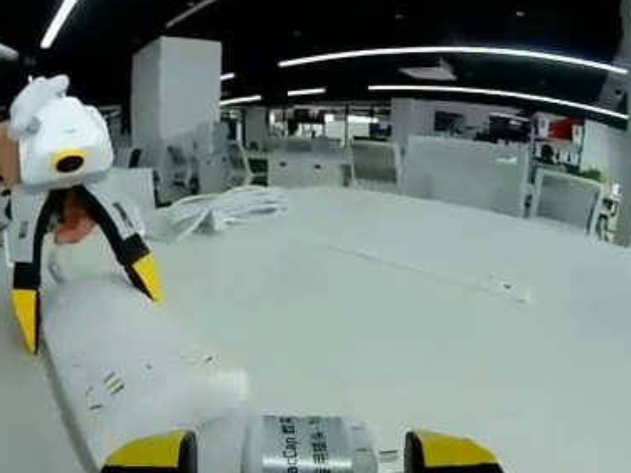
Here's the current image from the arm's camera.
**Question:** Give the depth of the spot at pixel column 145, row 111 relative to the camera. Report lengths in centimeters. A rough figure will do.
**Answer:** 452

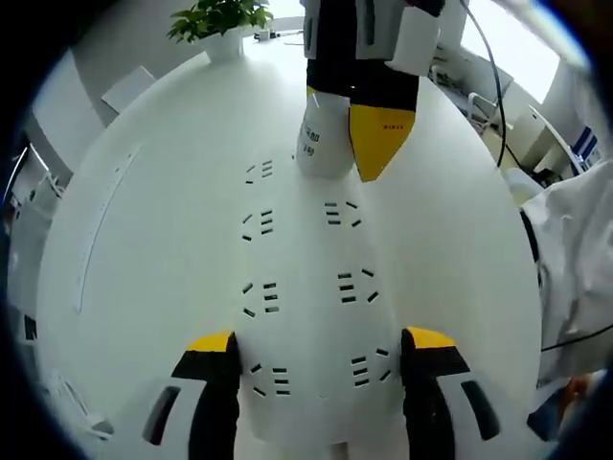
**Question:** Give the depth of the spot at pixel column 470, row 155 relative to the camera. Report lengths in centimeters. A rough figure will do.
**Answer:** 20

